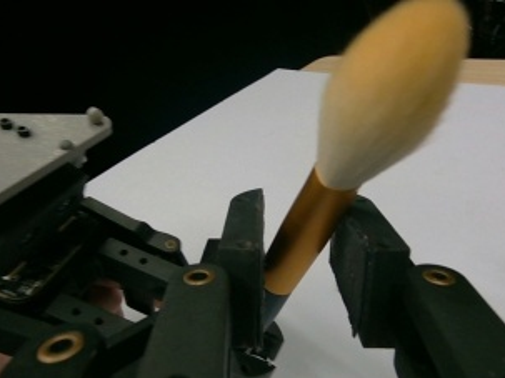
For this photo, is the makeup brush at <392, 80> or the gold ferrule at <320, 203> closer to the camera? makeup brush
